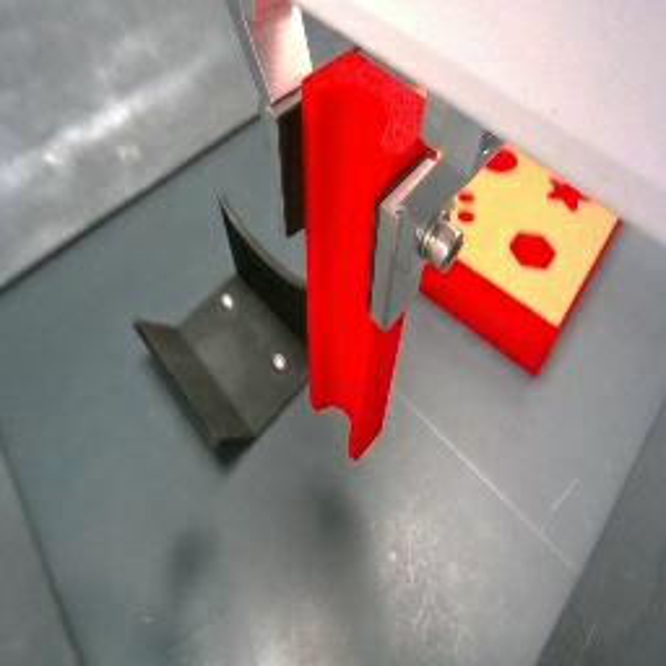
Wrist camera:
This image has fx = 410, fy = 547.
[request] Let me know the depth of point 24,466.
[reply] It's 0.319 meters away.
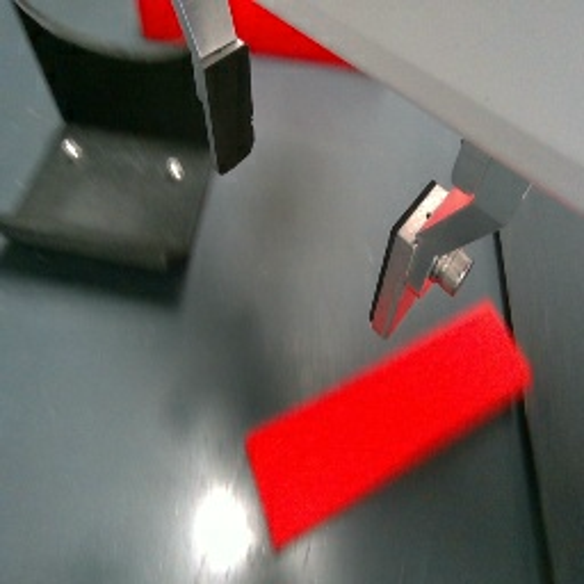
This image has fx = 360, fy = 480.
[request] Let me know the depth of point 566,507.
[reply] It's 0.168 meters away.
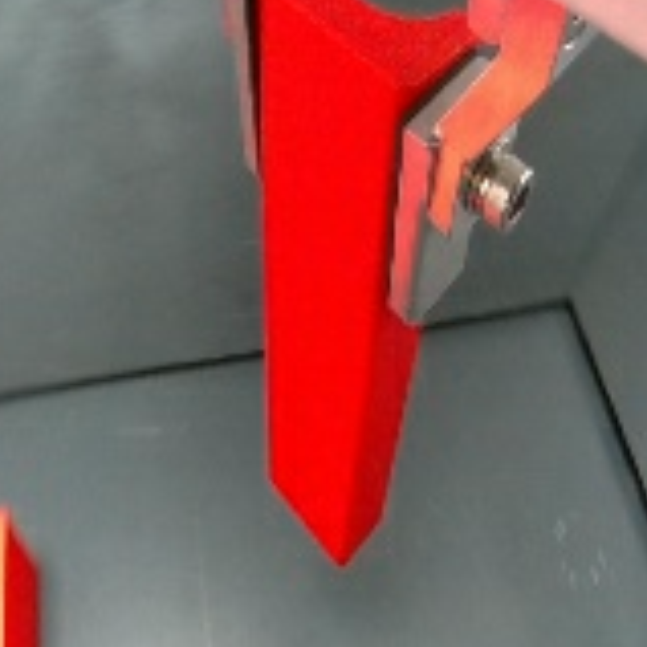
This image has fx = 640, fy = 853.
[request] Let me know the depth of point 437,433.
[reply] It's 0.376 meters away.
